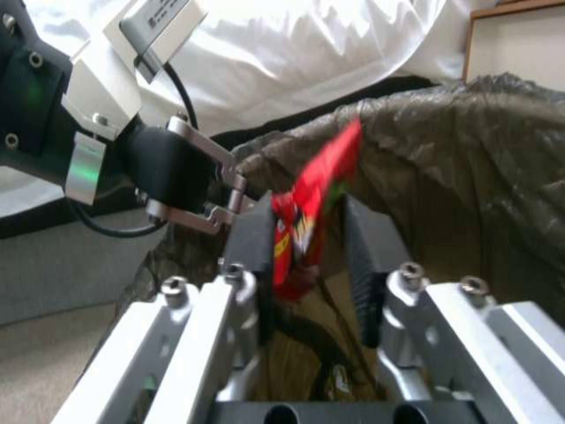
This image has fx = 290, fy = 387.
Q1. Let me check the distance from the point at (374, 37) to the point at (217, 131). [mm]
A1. 390 millimetres or so.

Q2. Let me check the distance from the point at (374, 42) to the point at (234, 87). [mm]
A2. 332 millimetres or so.

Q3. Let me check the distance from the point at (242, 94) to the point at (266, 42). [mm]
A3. 92 millimetres or so.

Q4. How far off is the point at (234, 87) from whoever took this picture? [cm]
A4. The point at (234, 87) sits about 58.5 centimetres away.

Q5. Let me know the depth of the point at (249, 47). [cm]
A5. Roughly 57.4 centimetres from the viewpoint.

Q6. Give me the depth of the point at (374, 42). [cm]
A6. It's about 65.2 centimetres away.

